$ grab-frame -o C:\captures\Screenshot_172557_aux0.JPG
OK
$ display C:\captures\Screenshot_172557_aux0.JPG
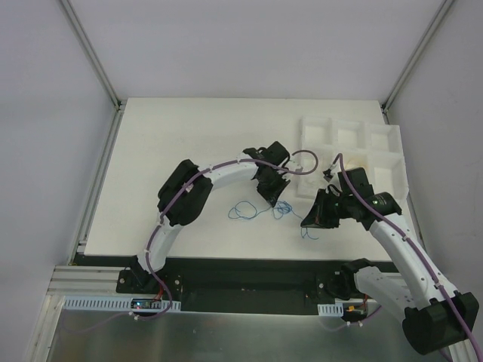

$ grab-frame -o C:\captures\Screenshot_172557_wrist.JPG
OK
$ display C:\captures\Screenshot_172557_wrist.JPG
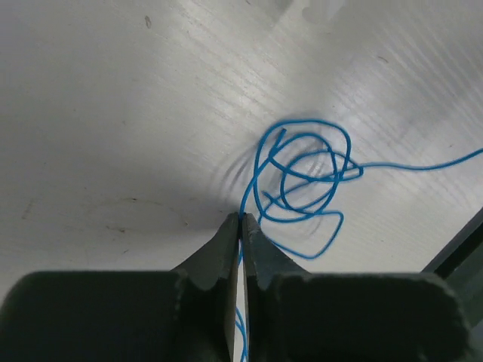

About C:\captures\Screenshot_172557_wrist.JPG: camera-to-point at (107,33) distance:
9.5 centimetres
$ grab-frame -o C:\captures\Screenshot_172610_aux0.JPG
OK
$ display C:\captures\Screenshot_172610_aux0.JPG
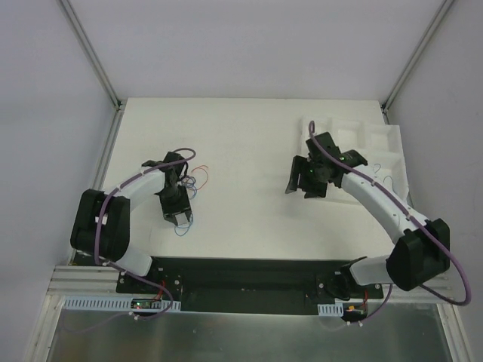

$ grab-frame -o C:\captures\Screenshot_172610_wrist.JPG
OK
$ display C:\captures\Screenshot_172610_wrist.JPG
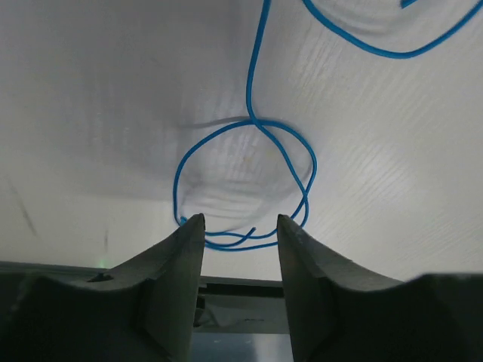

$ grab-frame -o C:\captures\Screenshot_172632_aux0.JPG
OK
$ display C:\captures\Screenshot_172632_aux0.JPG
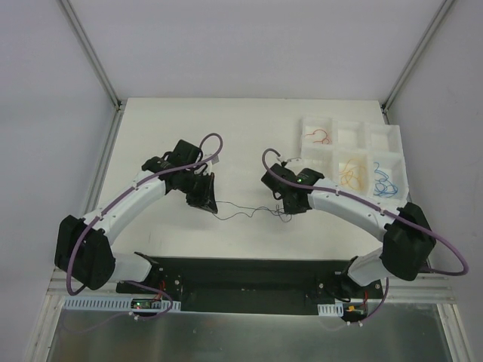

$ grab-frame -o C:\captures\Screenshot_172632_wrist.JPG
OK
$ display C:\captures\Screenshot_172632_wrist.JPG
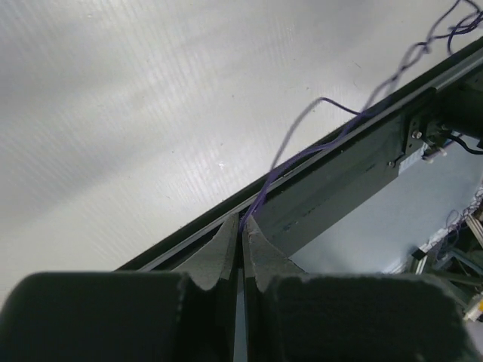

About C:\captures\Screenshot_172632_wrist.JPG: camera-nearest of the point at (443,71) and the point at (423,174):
The point at (443,71)
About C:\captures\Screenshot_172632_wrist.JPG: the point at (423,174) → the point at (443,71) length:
19.9 centimetres
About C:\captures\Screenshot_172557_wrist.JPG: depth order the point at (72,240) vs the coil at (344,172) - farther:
The coil at (344,172)
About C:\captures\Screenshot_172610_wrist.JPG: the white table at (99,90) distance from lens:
10.3 centimetres
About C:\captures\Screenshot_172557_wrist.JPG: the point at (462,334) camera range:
2.9 centimetres
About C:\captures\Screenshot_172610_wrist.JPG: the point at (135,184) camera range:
14.5 centimetres
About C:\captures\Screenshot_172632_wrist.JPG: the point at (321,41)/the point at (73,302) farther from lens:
The point at (321,41)
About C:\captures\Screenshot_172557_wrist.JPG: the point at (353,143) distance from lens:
15.1 centimetres
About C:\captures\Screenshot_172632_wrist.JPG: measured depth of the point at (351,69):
30.6 centimetres
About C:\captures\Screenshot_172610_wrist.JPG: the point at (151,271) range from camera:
7.7 centimetres
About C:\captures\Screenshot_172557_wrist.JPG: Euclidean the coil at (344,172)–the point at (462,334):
13.5 centimetres
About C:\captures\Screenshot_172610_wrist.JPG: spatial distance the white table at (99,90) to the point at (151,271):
6.7 centimetres
